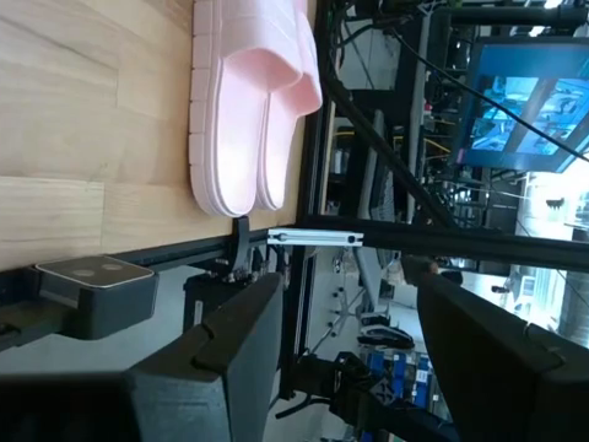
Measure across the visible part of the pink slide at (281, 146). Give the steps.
True span ≈ 19.1 cm
Edge pixels: (265, 207), (313, 37)
Apparent span = sqrt((313 - 265)^2 + (207 - 37)^2) = 177 px
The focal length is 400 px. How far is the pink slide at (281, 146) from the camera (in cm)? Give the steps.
Depth = focal length * true span / apparent span = 400 * 19.1 / 177 = 43.2 cm
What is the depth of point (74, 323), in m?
0.180
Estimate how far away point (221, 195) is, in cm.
32.2
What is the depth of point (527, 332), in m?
0.071
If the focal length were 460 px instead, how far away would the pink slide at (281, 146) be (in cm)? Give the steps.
Depth = focal length * true span / apparent span = 460 * 19.1 / 177 = 49.6 cm
